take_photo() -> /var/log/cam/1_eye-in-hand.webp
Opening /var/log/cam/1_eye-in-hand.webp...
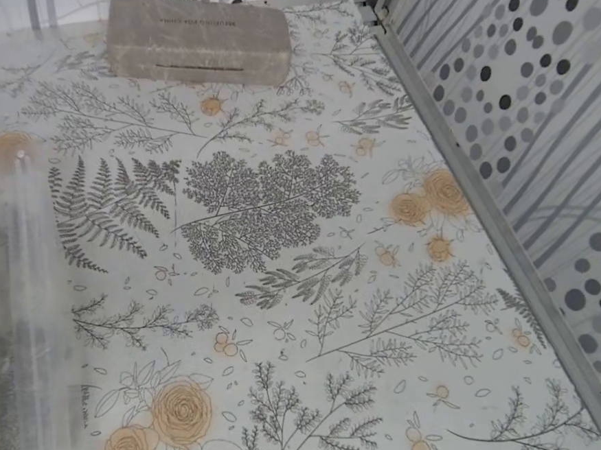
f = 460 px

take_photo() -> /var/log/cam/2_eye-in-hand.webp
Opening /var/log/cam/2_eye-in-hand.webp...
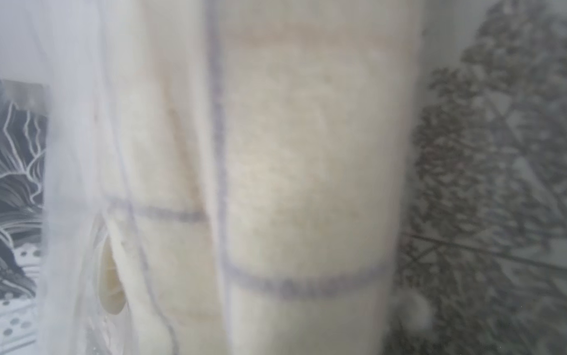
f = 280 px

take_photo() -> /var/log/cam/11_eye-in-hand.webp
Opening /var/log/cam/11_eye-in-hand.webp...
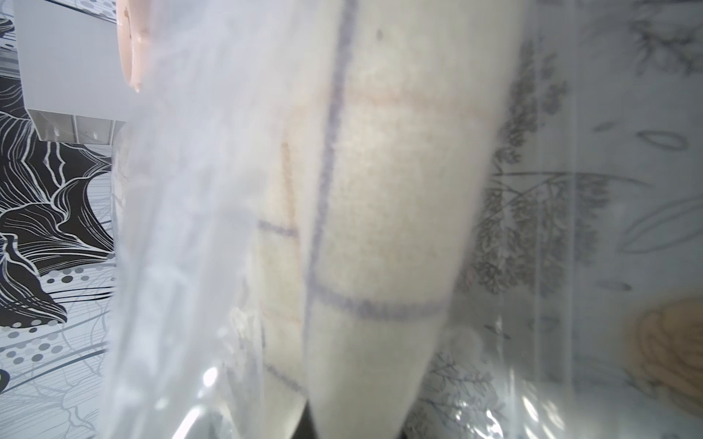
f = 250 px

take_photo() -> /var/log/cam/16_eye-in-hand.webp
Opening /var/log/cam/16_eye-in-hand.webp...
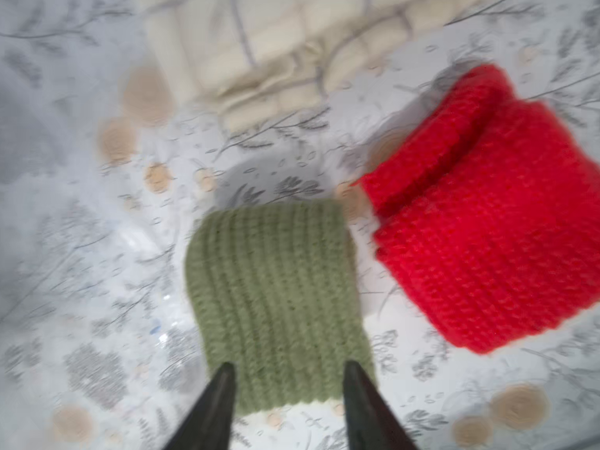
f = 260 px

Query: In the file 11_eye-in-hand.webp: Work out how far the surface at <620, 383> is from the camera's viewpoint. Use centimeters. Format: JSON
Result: {"estimate_cm": 7.2}
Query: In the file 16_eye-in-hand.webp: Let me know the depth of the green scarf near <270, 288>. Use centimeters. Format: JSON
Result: {"estimate_cm": 15.6}
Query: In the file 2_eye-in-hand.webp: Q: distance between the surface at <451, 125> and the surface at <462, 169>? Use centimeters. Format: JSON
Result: {"estimate_cm": 1.0}
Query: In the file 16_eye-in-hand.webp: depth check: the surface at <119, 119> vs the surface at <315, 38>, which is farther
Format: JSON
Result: {"estimate": "surface at <119, 119>"}
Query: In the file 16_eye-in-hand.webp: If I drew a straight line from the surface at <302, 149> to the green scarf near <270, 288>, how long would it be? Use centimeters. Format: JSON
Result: {"estimate_cm": 9.2}
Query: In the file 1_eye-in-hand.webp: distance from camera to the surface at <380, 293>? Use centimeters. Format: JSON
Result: {"estimate_cm": 36.3}
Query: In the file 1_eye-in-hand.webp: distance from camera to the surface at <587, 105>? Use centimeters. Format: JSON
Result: {"estimate_cm": 41.4}
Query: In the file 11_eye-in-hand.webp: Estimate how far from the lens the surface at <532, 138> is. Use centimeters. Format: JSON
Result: {"estimate_cm": 7.9}
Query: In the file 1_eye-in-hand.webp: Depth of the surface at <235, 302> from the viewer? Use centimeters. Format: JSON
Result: {"estimate_cm": 32.9}
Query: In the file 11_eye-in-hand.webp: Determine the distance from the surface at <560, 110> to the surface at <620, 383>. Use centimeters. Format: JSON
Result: {"estimate_cm": 7.6}
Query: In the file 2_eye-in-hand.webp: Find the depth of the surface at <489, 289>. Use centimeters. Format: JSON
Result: {"estimate_cm": 5.7}
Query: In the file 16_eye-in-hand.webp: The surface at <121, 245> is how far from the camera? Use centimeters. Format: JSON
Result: {"estimate_cm": 20.5}
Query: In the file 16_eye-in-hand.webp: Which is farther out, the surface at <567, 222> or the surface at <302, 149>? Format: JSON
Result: {"estimate": "surface at <302, 149>"}
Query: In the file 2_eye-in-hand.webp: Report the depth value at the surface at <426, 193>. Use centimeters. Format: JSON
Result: {"estimate_cm": 6.9}
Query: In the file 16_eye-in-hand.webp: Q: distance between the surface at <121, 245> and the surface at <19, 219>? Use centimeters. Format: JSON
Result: {"estimate_cm": 8.8}
